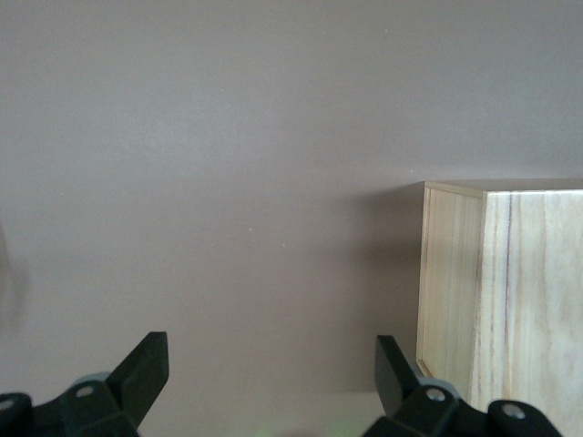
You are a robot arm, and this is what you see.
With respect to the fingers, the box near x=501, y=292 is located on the right.
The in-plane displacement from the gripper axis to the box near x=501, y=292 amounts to 0.26 m to the right and 0.05 m down.
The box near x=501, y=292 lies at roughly 0.43 m from the camera.
